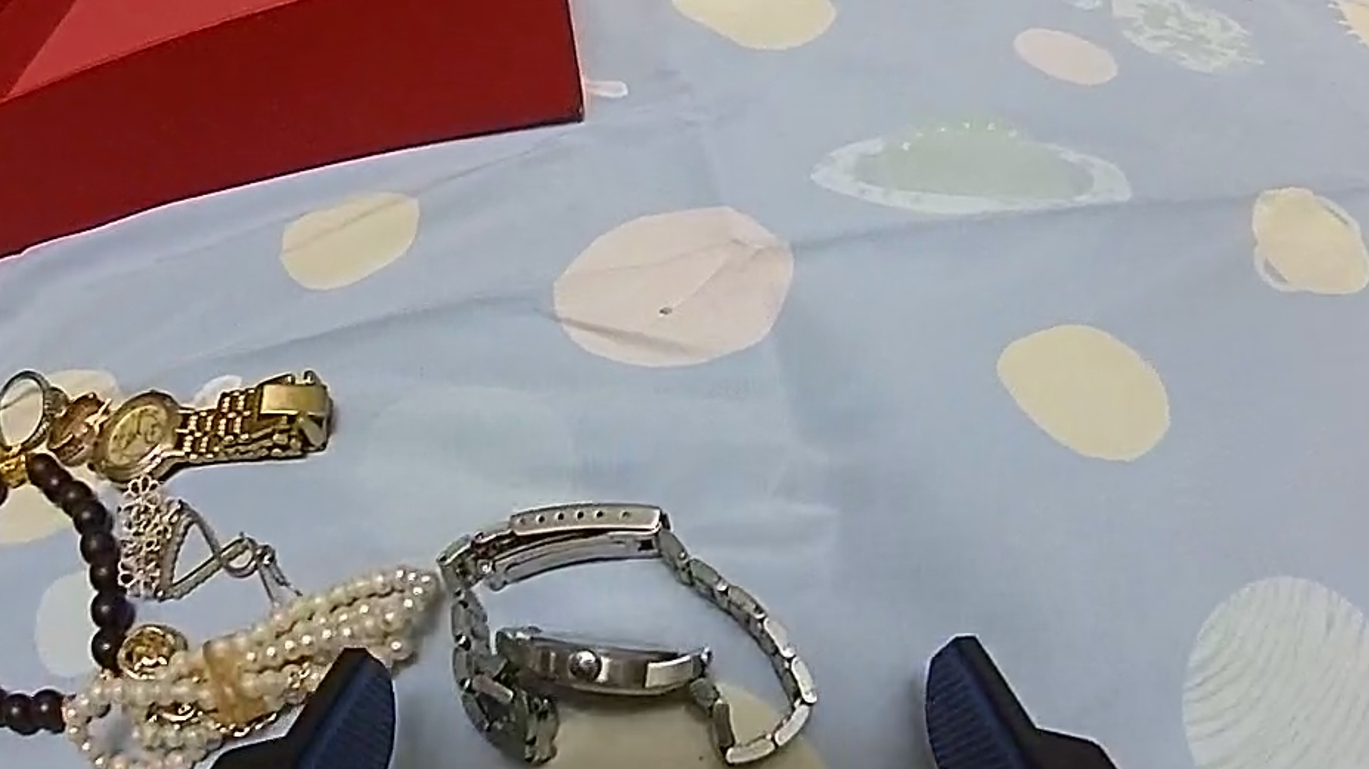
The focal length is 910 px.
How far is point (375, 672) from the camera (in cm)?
10.9
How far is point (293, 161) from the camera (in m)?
0.214
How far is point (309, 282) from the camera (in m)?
0.192
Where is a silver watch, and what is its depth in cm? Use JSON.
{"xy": [516, 681], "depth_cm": 12.7}
